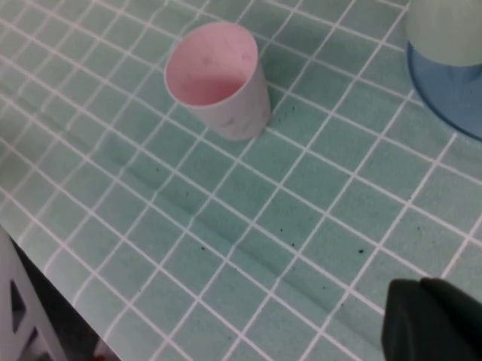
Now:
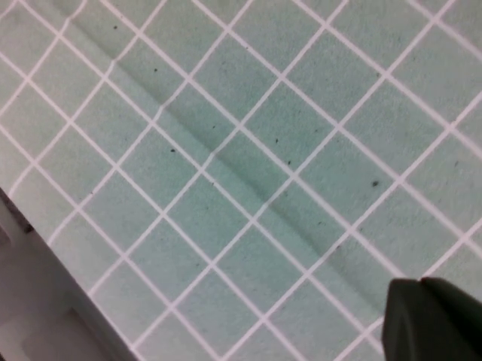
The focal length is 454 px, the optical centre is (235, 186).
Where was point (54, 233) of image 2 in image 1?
[110, 328]
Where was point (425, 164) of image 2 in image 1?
[394, 232]
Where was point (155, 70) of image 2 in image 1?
[187, 193]
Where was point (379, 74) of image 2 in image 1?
[349, 175]
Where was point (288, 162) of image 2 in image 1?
[292, 245]
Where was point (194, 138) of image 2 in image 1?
[219, 237]
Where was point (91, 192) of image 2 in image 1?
[139, 290]
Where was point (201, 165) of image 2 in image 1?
[225, 255]
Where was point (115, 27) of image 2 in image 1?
[157, 169]
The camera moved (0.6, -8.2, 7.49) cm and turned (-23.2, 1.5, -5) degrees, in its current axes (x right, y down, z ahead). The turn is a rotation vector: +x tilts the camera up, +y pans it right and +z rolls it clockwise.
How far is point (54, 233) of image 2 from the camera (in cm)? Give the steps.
Same point in image 1: (110, 328)
Lens distortion: small
Without the rotation = (110, 328) rotated by (23.2, -1.5, 5) degrees = (98, 129)
Parallax in y = 129 - 233 = -104 px
Pixels from centre = 129 - 186 = -57 px
Depth = (focal length · move down - pixels from centre · move ahead) / parallax = (454 · (-8.2) - (-57) · 7.49) / (-104) = (-3722.8 - (-426.93)) / (-104) = -3295.87 / (-104) = 31.7 cm
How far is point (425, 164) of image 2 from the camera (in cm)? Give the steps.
Same point in image 1: (394, 232)
Lens distortion: small
Without the rotation = (394, 232) rotated by (23.2, -1.5, 5) degrees = (390, 58)
Parallax in y = 58 - 164 = -106 px
Pixels from centre = 58 - 186 = -128 px
Depth = (focal length · move down - pixels from centre · move ahead) / parallax = (454 · (-8.2) - (-128) · 7.49) / (-106) = (-3722.8 - (-958.72)) / (-106) = -2764.08 / (-106) = 26.1 cm
